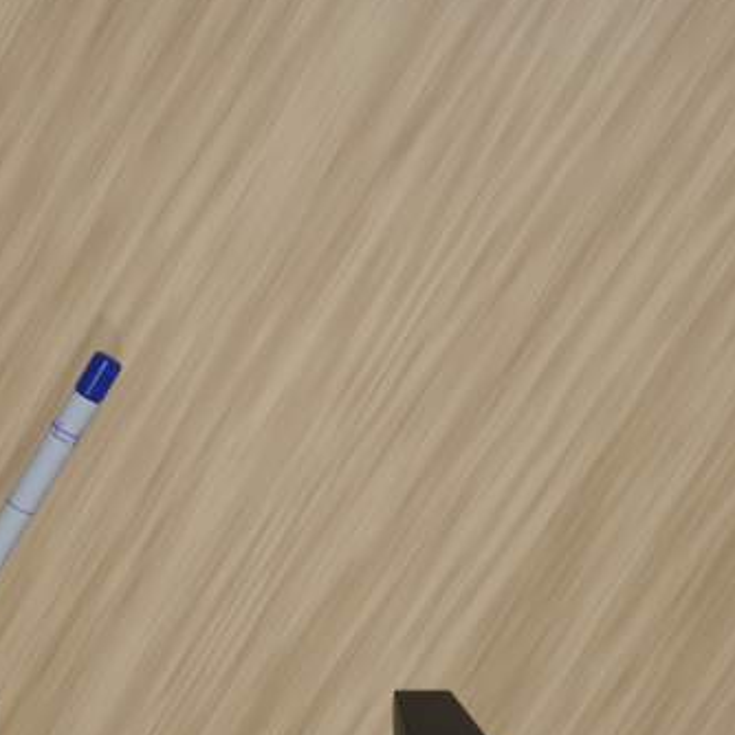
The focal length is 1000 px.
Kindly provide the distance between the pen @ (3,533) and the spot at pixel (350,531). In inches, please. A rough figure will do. 4 inches
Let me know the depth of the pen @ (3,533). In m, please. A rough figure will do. 0.28 metres
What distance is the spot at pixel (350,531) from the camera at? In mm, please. 296 millimetres
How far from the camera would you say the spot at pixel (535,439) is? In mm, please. 298 millimetres
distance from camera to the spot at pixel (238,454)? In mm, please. 293 millimetres
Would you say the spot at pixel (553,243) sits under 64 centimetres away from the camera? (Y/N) Y
